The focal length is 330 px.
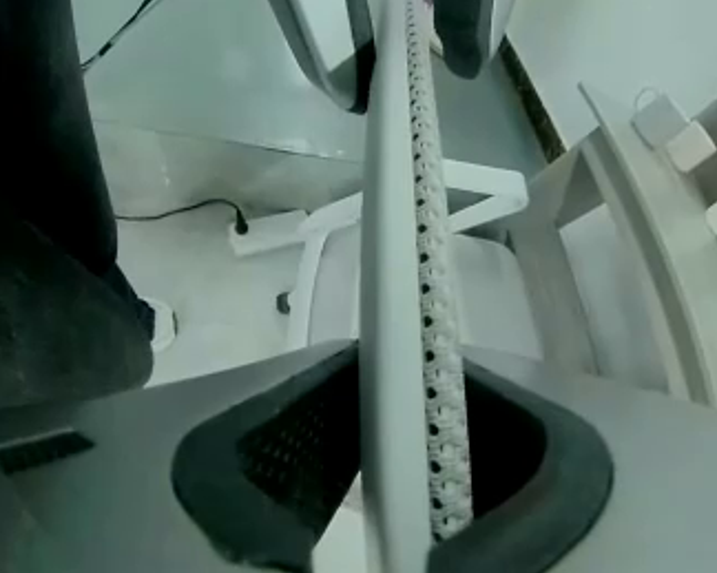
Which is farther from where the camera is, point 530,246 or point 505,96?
point 505,96

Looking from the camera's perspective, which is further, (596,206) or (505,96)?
(505,96)

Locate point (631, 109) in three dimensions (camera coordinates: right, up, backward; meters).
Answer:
(0.599, 0.349, -0.509)

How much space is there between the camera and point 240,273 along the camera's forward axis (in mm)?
872

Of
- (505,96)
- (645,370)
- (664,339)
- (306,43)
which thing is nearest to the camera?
(306,43)

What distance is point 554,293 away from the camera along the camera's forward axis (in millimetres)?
823

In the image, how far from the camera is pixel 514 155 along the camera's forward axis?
97.4 centimetres

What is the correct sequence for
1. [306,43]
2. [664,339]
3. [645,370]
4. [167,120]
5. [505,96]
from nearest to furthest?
[306,43], [664,339], [167,120], [645,370], [505,96]

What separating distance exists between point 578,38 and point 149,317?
5.096ft

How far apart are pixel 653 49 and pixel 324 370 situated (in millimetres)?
1174

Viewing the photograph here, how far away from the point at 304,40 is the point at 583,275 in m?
1.028

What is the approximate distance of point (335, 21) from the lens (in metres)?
0.073

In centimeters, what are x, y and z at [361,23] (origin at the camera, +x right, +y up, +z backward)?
(-0.1, 7.4, -7.5)

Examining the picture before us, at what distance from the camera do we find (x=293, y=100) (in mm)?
738

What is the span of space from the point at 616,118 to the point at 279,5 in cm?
66.6

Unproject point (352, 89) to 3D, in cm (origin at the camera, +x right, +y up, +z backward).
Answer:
(-0.3, 6.1, -9.3)

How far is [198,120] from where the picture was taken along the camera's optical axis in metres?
0.650

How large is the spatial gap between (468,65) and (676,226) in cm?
55.2

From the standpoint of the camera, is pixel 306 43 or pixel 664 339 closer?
pixel 306 43

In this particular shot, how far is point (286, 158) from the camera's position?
0.726 meters

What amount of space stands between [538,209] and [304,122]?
0.647m

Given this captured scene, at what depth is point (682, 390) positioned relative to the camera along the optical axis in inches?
14.92

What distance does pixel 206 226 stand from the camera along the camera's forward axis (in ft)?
2.850
